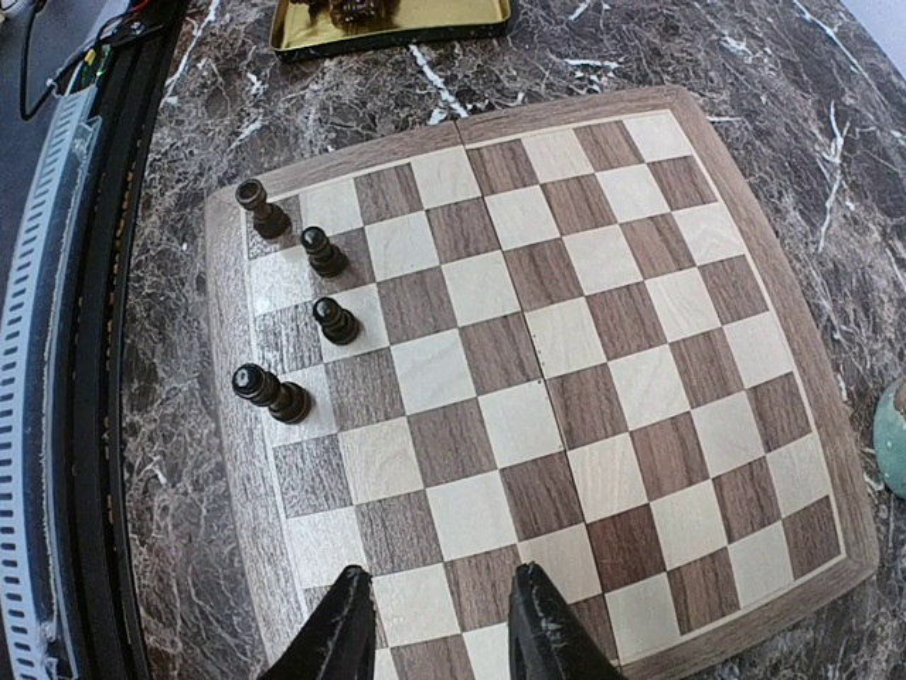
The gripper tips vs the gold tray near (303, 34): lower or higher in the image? lower
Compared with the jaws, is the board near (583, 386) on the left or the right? right
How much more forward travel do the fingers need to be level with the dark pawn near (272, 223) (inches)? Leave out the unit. 6
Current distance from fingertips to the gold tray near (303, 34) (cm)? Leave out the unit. 37
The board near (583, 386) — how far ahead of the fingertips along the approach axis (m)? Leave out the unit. 0.11
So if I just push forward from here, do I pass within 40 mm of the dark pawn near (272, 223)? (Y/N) N
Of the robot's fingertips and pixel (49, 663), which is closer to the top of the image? the robot's fingertips
